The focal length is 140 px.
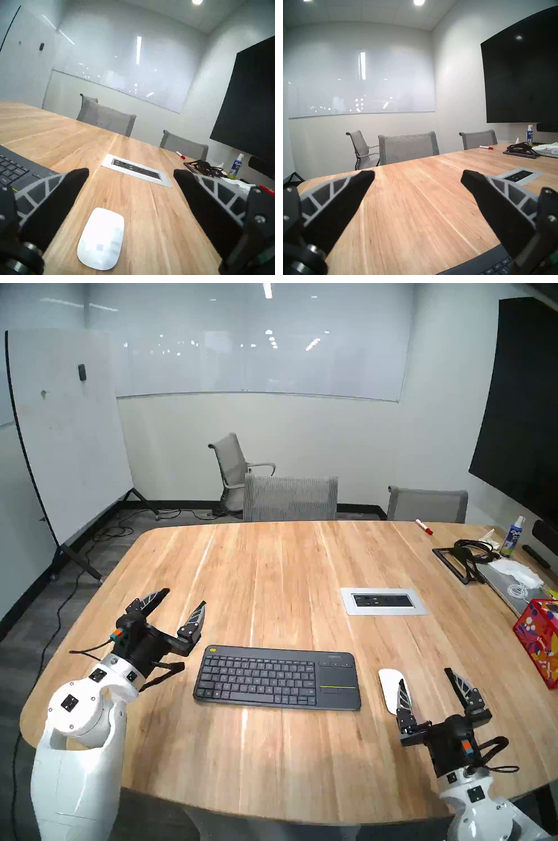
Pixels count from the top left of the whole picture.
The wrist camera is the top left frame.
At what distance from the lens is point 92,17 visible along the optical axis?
229.3 cm

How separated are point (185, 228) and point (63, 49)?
10.828 feet

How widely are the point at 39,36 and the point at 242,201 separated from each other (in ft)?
8.944

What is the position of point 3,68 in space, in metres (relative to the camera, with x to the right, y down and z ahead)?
(-1.729, -0.896, 1.302)

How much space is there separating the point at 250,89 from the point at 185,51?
80.11 inches

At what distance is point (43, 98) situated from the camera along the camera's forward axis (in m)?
2.382

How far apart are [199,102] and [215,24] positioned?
1.618 metres

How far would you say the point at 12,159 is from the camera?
23.7cm

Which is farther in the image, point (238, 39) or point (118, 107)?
point (118, 107)

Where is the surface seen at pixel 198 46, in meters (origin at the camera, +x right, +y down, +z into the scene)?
(1.250, -1.853, 2.494)

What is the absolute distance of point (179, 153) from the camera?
104.7cm

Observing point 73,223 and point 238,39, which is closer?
point 73,223

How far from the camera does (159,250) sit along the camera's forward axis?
19.9 centimetres

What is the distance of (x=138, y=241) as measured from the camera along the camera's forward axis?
0.205m

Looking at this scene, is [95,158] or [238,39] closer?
[95,158]

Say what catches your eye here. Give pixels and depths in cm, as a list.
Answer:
- white oval mouse (101, 237): 17.1 cm

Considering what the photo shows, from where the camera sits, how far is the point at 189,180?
9.1 centimetres

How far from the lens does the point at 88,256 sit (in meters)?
0.142
